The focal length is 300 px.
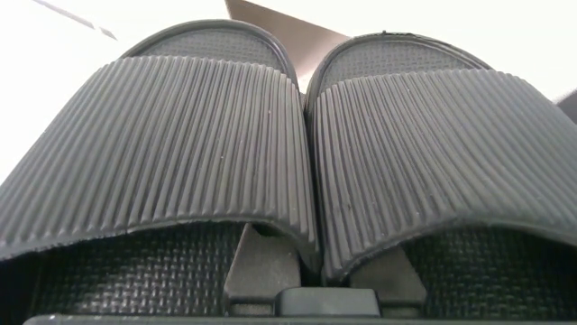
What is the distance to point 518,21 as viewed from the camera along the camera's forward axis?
39.4 cm

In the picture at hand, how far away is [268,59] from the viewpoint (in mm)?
116

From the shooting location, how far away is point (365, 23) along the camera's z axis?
0.511 m

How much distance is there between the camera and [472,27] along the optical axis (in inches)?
16.86

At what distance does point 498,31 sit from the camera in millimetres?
414

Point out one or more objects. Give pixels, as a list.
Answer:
- black slippers (181, 144)

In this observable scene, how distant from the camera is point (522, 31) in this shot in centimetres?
39.8

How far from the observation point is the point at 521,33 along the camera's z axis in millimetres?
401
